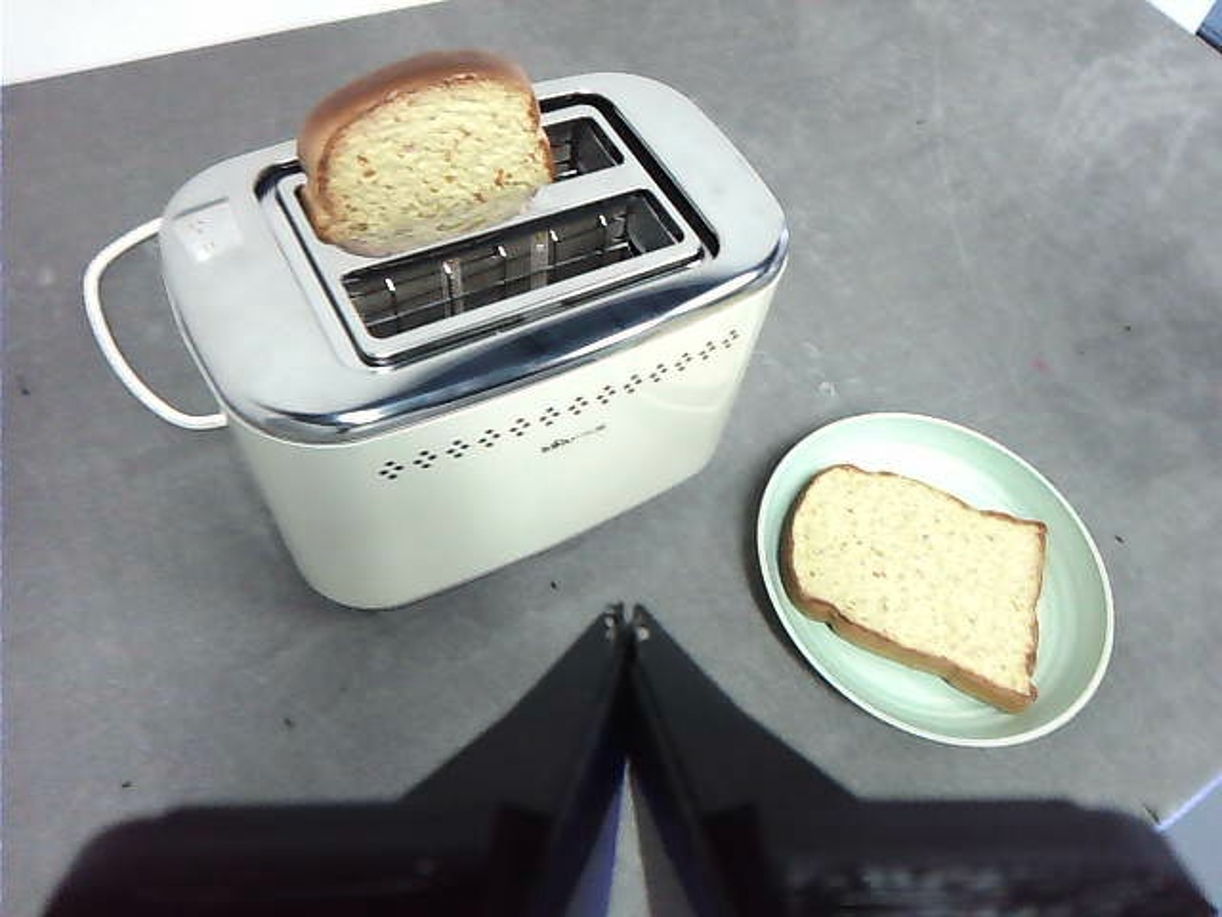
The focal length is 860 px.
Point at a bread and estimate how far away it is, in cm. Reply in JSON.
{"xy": [923, 577], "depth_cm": 47.7}
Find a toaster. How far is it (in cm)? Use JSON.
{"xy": [443, 409], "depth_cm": 32.3}
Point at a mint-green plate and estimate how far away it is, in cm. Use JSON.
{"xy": [930, 449], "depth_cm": 54.9}
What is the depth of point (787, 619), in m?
0.462
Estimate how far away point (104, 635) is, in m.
0.443
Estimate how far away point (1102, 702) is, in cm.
48.5
